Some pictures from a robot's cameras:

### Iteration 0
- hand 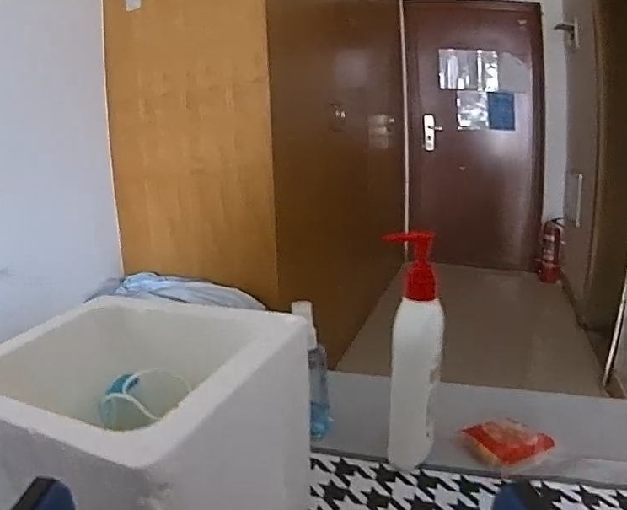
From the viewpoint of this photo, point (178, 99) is 1.5m away.

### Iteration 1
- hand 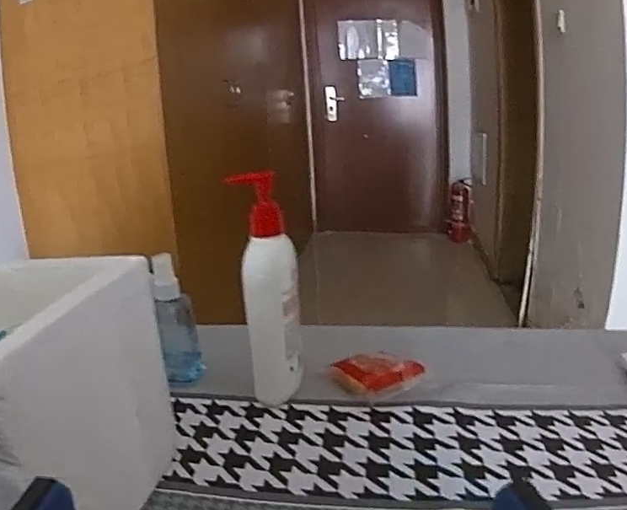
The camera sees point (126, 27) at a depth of 1.3m.
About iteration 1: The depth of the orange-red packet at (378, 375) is 0.4m.
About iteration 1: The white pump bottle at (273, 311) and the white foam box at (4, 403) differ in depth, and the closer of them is the white foam box.
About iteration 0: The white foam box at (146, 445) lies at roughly 0.2m from the camera.
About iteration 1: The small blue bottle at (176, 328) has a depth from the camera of 0.5m.
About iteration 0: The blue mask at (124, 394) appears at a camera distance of 0.3m.
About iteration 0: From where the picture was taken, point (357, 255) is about 2.5m away.
